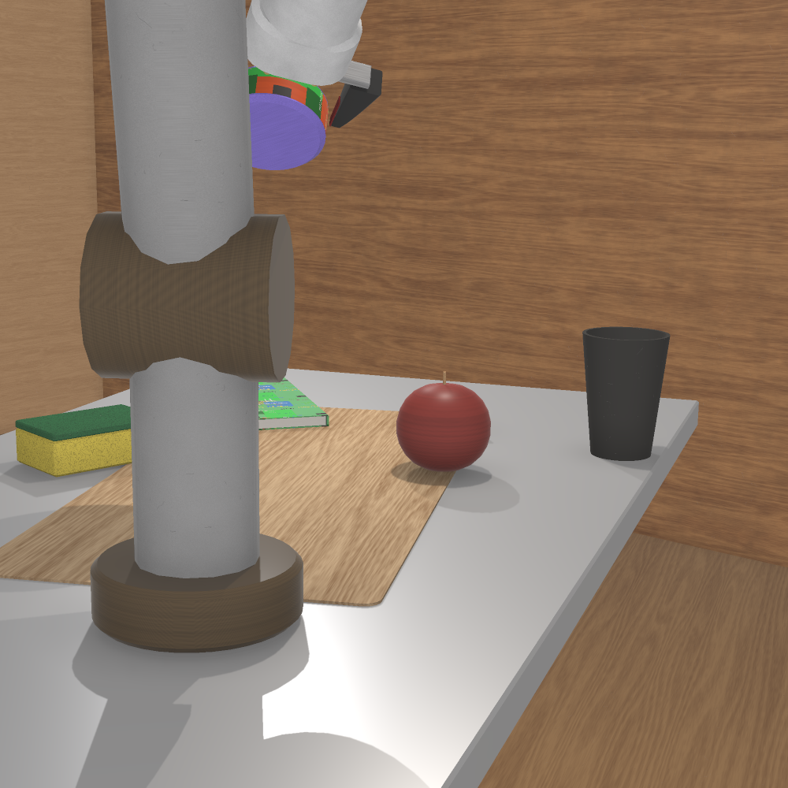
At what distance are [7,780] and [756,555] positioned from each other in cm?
313.6

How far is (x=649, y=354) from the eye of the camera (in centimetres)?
114.1

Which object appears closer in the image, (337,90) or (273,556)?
(273,556)

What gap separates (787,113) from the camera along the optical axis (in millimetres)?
3296

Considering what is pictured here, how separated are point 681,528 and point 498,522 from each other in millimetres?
2765

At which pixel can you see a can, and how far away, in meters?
(285, 120), 0.994 meters

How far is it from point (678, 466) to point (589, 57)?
111.1 cm

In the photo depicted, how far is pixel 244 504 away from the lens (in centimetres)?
76.1

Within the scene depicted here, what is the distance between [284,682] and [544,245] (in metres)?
3.17

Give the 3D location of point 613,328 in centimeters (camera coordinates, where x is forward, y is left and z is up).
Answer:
(120.3, -19.4, 5.8)

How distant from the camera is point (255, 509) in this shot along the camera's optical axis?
77.3cm

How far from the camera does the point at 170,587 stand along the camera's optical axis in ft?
2.42

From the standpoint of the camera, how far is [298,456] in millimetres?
1161

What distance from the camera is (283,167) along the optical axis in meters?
1.04

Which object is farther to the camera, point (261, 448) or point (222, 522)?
point (261, 448)

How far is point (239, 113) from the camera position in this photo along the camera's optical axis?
0.70 meters

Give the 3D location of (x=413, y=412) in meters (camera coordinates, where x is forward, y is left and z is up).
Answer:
(1.092, -0.015, -0.015)
